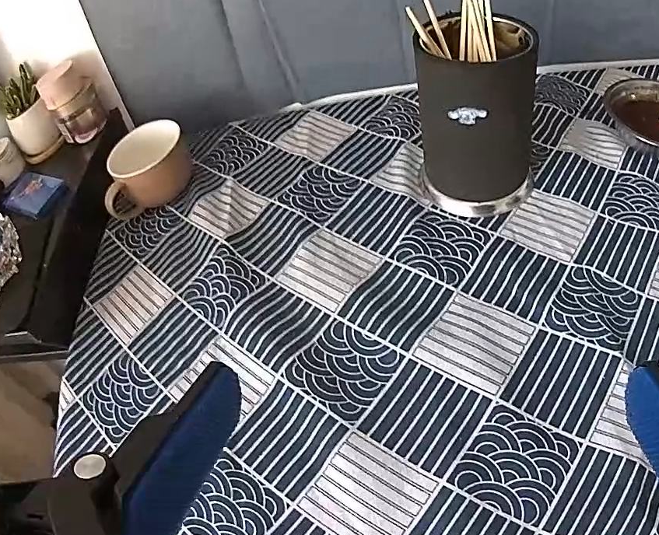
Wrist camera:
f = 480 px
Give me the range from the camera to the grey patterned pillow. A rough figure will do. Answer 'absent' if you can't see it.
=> absent
Point to the black cylindrical holder, then give the depth in mm. Answer 'absent' if you can't see it.
=> (x=476, y=114), 360 millimeters
checking depth order, point (x=290, y=500) or point (x=70, y=232) nearer the camera?
=> point (x=290, y=500)
Could you work out the distance between point (x=92, y=404) and the black side shelf at pixel (x=54, y=277)? A rough figure will do. Answer 'absent' if you can't see it.
=> 138 millimeters
